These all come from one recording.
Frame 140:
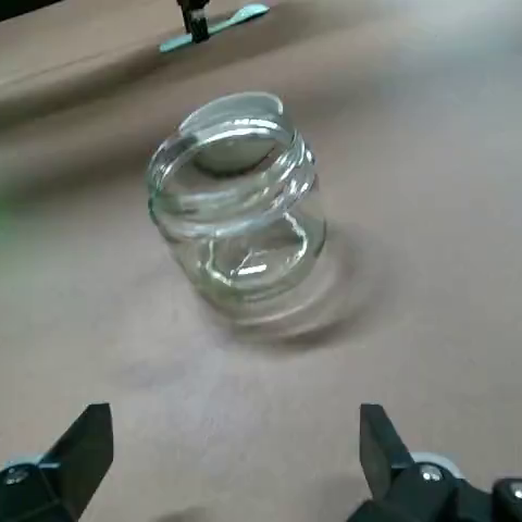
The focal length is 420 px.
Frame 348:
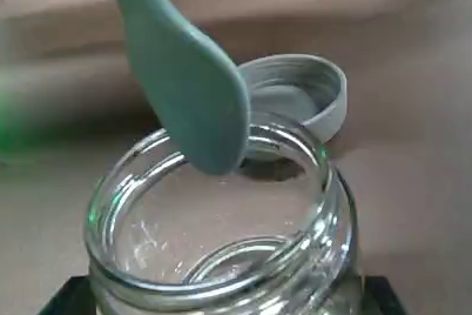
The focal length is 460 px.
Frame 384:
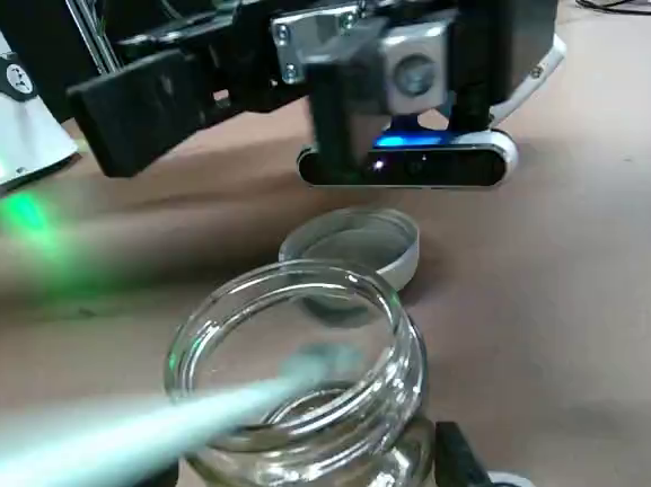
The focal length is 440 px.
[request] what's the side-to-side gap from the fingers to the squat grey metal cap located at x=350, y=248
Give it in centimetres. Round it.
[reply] right 2 centimetres
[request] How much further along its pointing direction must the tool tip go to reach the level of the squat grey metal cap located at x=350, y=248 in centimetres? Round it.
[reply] 13 centimetres
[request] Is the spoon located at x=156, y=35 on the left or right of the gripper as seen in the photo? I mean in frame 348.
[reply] left
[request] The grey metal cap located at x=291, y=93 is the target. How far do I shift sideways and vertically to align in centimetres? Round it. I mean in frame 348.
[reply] right 3 centimetres and up 6 centimetres
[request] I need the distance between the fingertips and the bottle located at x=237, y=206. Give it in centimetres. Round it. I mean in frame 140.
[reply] 8 centimetres
